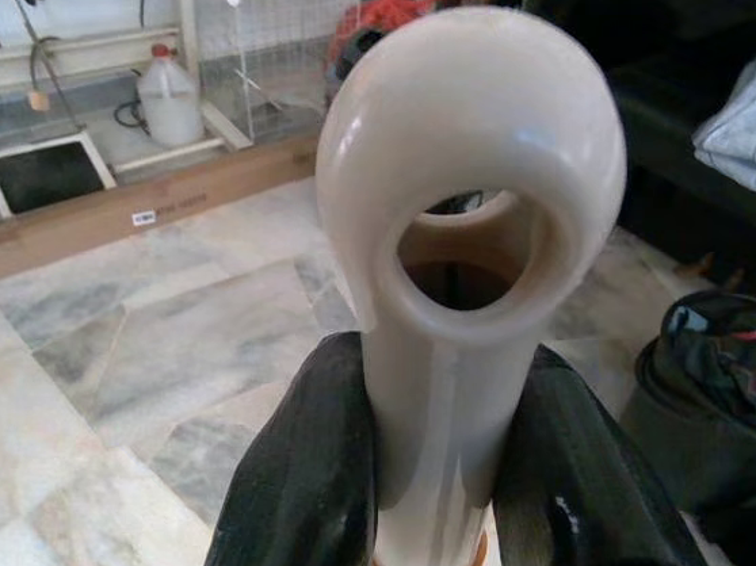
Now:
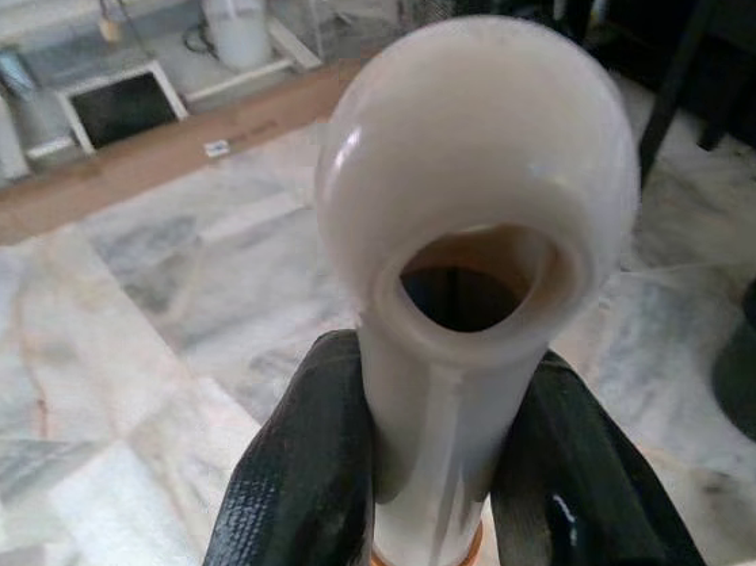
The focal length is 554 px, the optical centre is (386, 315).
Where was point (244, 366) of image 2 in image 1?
[164, 435]
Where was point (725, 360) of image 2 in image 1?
[625, 423]
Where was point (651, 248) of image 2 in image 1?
[559, 323]
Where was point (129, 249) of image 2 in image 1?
[43, 316]
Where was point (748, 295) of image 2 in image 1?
[639, 363]
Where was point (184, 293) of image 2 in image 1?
[102, 360]
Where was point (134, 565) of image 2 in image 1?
out of view
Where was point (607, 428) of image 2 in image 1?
on the gripper
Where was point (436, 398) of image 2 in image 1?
moved
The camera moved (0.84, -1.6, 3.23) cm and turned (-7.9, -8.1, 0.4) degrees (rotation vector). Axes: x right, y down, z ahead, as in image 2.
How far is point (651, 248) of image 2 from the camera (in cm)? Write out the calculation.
In image 1: (559, 323)
Lens distortion: small
Without the rotation = (559, 323) rotated by (7.9, 8.1, -0.4) degrees = (651, 243)
Disparity in y = 243 − 248 = -5 px, too small to triangulate
Estimated depth ≈ 106.5 cm
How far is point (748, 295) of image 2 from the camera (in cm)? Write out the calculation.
In image 1: (639, 363)
Lens distortion: small
Without the rotation = (639, 363) rotated by (7.9, 8.1, -0.4) degrees = (740, 285)
Disparity in y = 285 − 295 = -10 px
Pixels from centre = 285 − 315 = -30 px
Depth = (focal length × move down − pixels from centre × move ahead) / disparity = (554 × (-1.6) − (-30) × 3.23) / (-10) = (-886.4 − (-96.9)) / (-10) = -789.5 / (-10) = 79.0 cm
